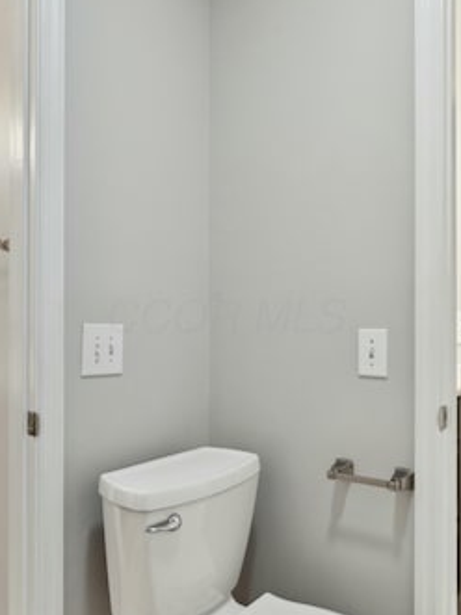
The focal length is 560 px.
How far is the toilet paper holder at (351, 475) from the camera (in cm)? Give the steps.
Endpoints: (328, 468), (415, 481)
Physical size ~ 21.2 cm
Size in the image = sqrt((415 - 328)**2 + (481 - 468)**2) = 88 px
Depth = focal length * physical size / size in the image = 560 * 21.2 / 88 = 134.9 cm
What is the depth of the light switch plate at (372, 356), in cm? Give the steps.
Endpoints: (372, 328), (372, 378)
Physical size ~ 12.6 cm
Size in the image = 378 - 328 = 50 px
Depth = focal length * physical size / size in the image = 560 * 12.6 / 50 = 141.1 cm
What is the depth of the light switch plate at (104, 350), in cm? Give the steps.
Endpoints: (102, 322), (102, 377)
Physical size ~ 13.7 cm
Size in the image = 377 - 322 = 55 px
Depth = focal length * physical size / size in the image = 560 * 13.7 / 55 = 139.5 cm
